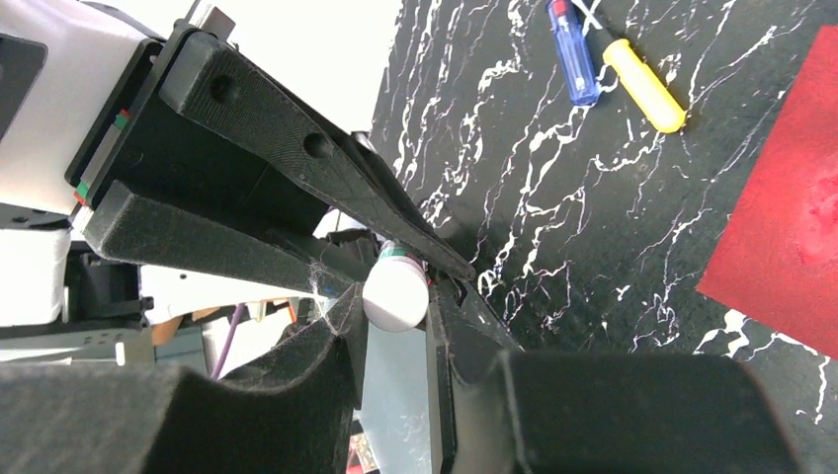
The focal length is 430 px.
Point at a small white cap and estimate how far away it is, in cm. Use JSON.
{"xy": [393, 295], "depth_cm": 12.6}
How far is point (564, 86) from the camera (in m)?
0.378
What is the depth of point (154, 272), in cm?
42.1
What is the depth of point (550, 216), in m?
0.403
